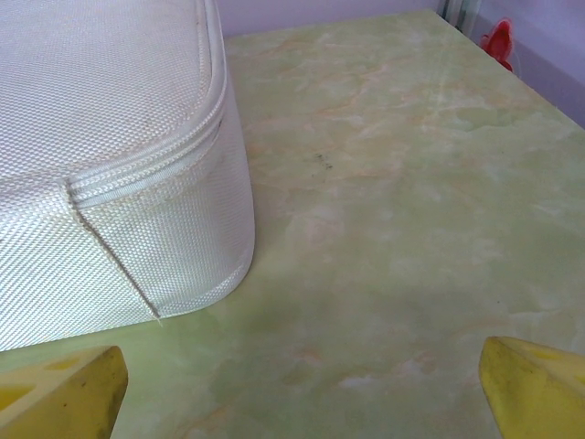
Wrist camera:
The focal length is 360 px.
The distance from the camera to point (474, 207) is 206 mm.
In camera coordinates, point (184, 84) has a depth of 130 mm.
Along the optical axis, point (279, 228) is offset behind point (198, 321) by 35 mm.
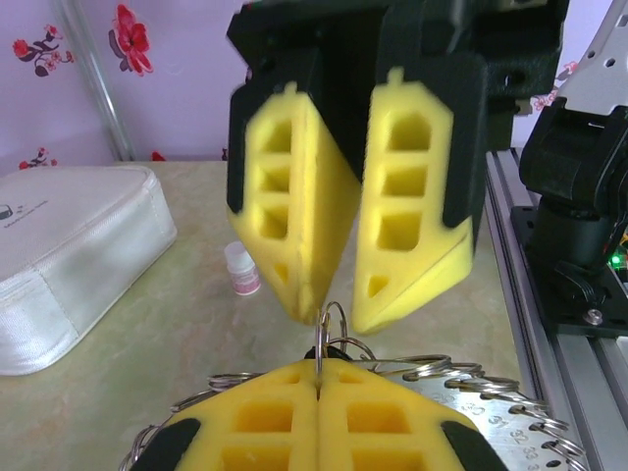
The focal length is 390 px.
The distance from the camera to point (570, 383) is 278 mm.
In camera coordinates, point (618, 218) has a depth of 307 mm.
Along the optical axis, point (233, 55) is offset behind point (467, 66) by 596 mm.
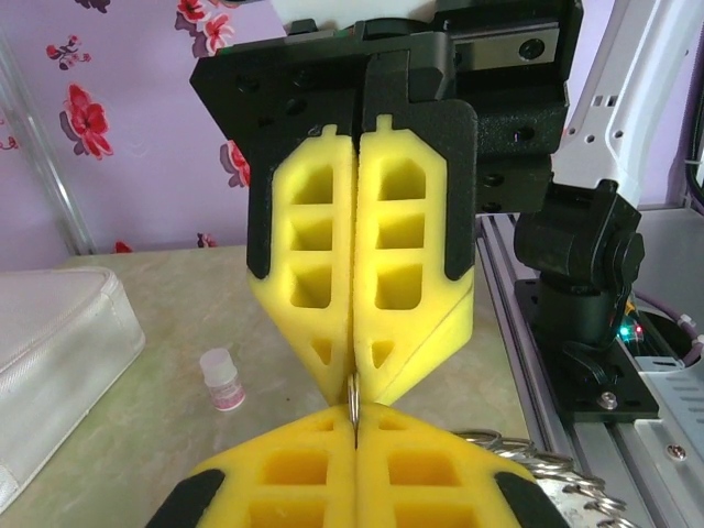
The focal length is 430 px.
The distance from the camera to point (86, 85) is 682 mm.
In camera coordinates, point (670, 25) has a depth of 295 mm.
Along the optical axis, point (26, 308) is offset behind point (519, 95) by 285 mm.
